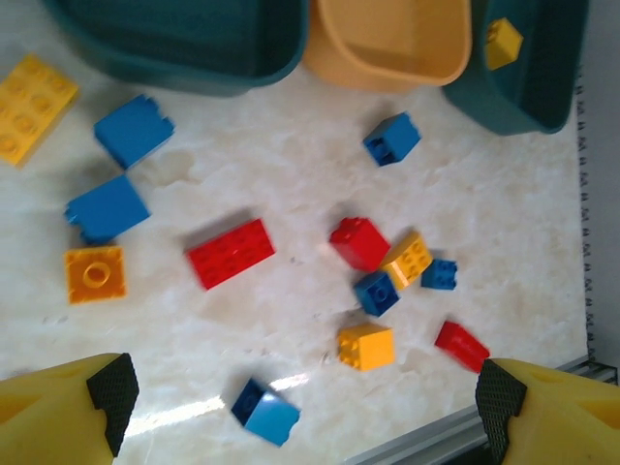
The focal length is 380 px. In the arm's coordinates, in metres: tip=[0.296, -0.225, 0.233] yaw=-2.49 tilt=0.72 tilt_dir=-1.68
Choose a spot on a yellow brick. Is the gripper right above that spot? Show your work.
Yellow brick: at (37, 94)
Going straight down, the gripper lands at: (154, 291)
Error right in the image ~ -0.074 m
Error up in the image ~ 0.126 m
Image right, in the arm's axes = (cos(yaw), sin(yaw)) = (cos(-2.49), sin(-2.49)) = (-0.795, -0.606)
Image up, in the arm's axes = (-sin(yaw), cos(yaw)) = (0.606, -0.795)
Move = error right * image right + error up * image up = -0.074 * (-0.795, -0.606) + 0.126 * (0.606, -0.795) = (0.135, -0.055) m
Target = tip + move = (0.296, -0.225) + (0.135, -0.055) = (0.431, -0.280) m
Distance to move = sqrt(0.135**2 + (-0.055)**2) = 0.146 m
Lined up (within 0.02 m)? 0.146 >= 0.02, so no
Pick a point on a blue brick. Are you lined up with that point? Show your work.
Blue brick: at (134, 130)
Going straight down, the gripper lands at: (154, 291)
Error right in the image ~ -0.020 m
Error up in the image ~ 0.108 m
Image right, in the arm's axes = (cos(yaw), sin(yaw)) = (cos(-2.49), sin(-2.49)) = (-0.795, -0.606)
Image up, in the arm's axes = (-sin(yaw), cos(yaw)) = (0.606, -0.795)
Move = error right * image right + error up * image up = -0.020 * (-0.795, -0.606) + 0.108 * (0.606, -0.795) = (0.081, -0.074) m
Target = tip + move = (0.296, -0.225) + (0.081, -0.074) = (0.377, -0.299) m
Distance to move = sqrt(0.081**2 + (-0.074)**2) = 0.110 m
Lined up (within 0.02 m)? 0.110 >= 0.02, so no
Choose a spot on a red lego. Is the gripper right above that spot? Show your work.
Red lego: at (223, 257)
Going straight down, the gripper lands at: (154, 291)
Error right in the image ~ 0.046 m
Error up in the image ~ 0.025 m
Image right, in the arm's axes = (cos(yaw), sin(yaw)) = (cos(-2.49), sin(-2.49)) = (-0.795, -0.606)
Image up, in the arm's axes = (-sin(yaw), cos(yaw)) = (0.606, -0.795)
Move = error right * image right + error up * image up = 0.046 * (-0.795, -0.606) + 0.025 * (0.606, -0.795) = (-0.021, -0.048) m
Target = tip + move = (0.296, -0.225) + (-0.021, -0.048) = (0.275, -0.273) m
Distance to move = sqrt((-0.021)**2 + (-0.048)**2) = 0.052 m
Lined up (within 0.02 m)? 0.052 >= 0.02, so no
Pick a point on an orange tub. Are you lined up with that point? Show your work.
Orange tub: at (382, 46)
Going straight down, the gripper lands at: (154, 291)
Error right in the image ~ 0.209 m
Error up in the image ~ 0.236 m
Image right, in the arm's axes = (cos(yaw), sin(yaw)) = (cos(-2.49), sin(-2.49)) = (-0.795, -0.606)
Image up, in the arm's axes = (-sin(yaw), cos(yaw)) = (0.606, -0.795)
Move = error right * image right + error up * image up = 0.209 * (-0.795, -0.606) + 0.236 * (0.606, -0.795) = (-0.023, -0.314) m
Target = tip + move = (0.296, -0.225) + (-0.023, -0.314) = (0.273, -0.539) m
Distance to move = sqrt((-0.023)**2 + (-0.314)**2) = 0.315 m
Lined up (within 0.02 m)? 0.315 >= 0.02, so no
